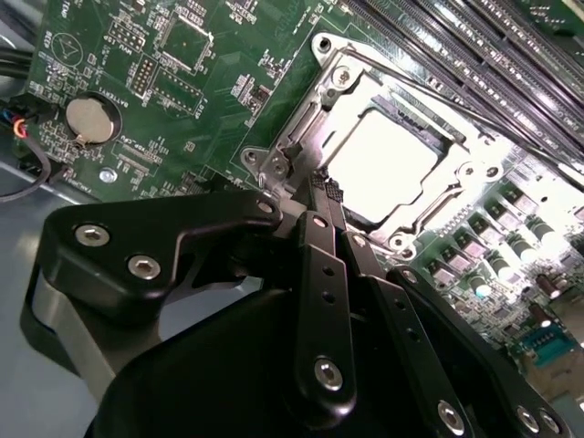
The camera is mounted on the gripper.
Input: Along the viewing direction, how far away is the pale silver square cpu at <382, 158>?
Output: About 15.4 cm.
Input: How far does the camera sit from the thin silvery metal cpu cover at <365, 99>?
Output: It's 14.2 cm away.
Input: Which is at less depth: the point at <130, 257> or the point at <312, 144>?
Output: The point at <130, 257> is nearer the lens.
